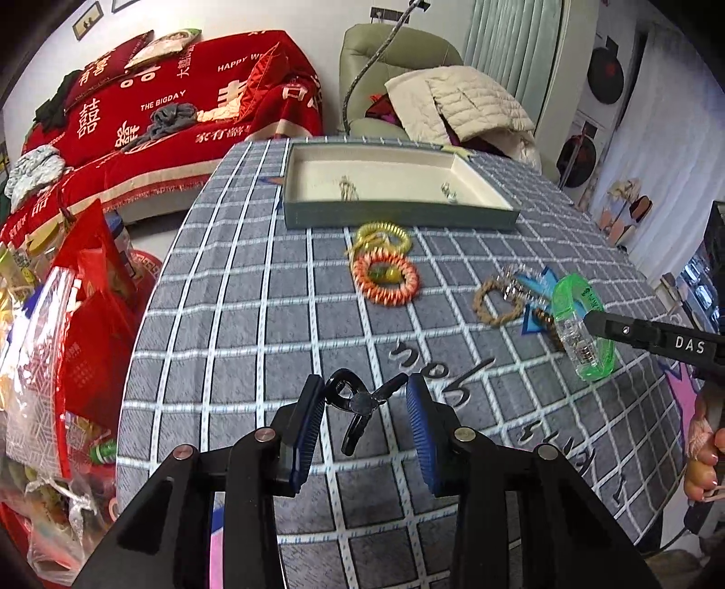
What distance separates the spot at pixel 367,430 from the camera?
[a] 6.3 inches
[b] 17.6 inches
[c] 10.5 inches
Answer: a
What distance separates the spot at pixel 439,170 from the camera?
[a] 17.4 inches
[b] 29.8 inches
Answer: a
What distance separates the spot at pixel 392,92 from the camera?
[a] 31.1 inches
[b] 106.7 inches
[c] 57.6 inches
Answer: a
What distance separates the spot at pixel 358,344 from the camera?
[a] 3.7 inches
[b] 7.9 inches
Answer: b
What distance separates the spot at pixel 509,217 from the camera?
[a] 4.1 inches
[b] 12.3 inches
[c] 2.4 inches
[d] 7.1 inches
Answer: b
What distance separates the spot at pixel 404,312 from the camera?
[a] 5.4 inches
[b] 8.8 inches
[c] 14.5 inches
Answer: b
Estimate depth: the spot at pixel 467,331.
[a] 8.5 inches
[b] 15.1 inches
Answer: a
